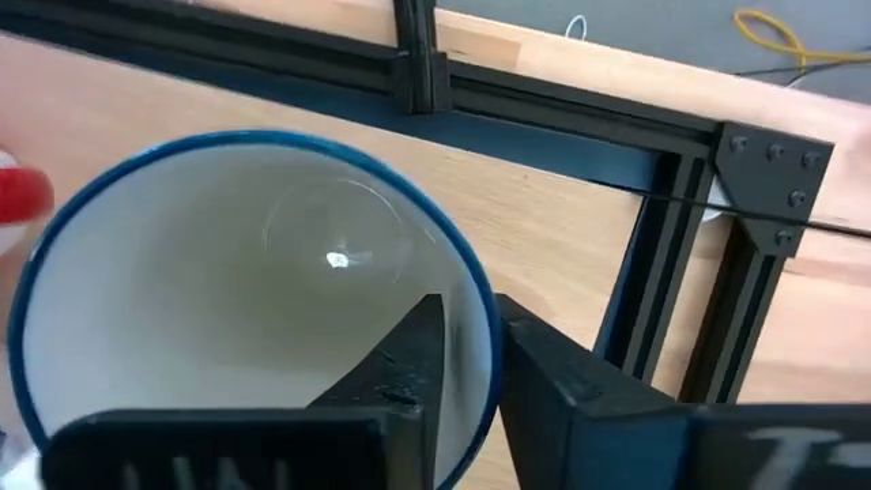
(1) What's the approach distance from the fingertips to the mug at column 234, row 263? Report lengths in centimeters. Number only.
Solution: 1.8
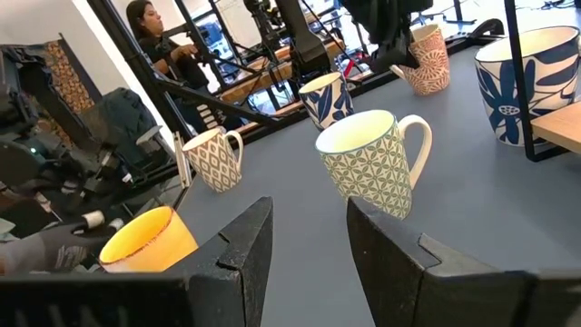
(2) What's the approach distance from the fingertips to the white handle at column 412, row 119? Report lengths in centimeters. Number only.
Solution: 19.3
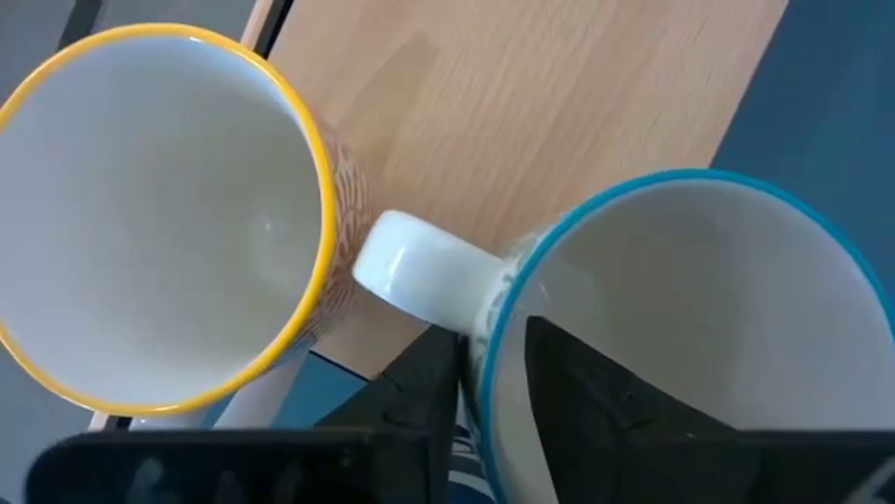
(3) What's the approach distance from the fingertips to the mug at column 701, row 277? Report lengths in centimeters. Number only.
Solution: 0.7
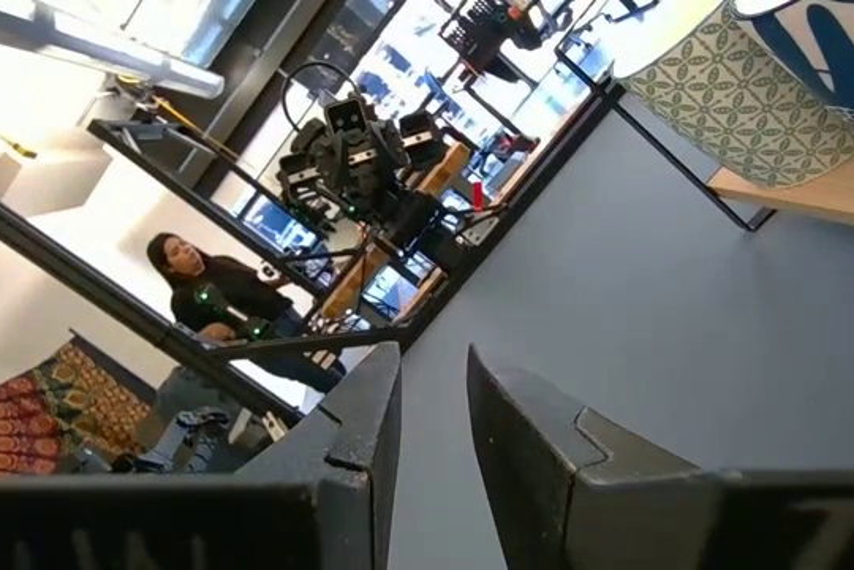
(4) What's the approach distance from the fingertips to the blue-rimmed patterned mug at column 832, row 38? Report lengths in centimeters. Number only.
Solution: 9.1
